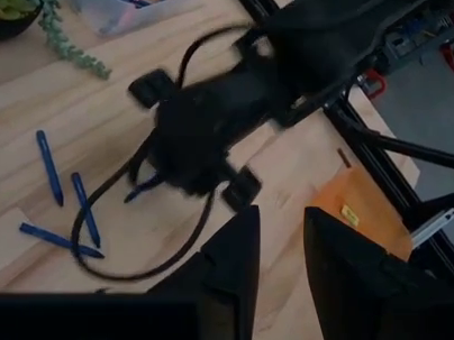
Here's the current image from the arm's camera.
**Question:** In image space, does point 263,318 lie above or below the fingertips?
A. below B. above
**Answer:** A. below

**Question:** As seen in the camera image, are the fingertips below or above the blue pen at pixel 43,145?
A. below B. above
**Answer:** A. below

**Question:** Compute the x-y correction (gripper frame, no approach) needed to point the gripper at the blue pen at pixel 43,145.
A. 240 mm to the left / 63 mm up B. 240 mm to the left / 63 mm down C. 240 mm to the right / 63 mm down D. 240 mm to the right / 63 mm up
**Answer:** B. 240 mm to the left / 63 mm down

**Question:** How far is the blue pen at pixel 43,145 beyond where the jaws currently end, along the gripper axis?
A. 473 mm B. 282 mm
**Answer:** B. 282 mm

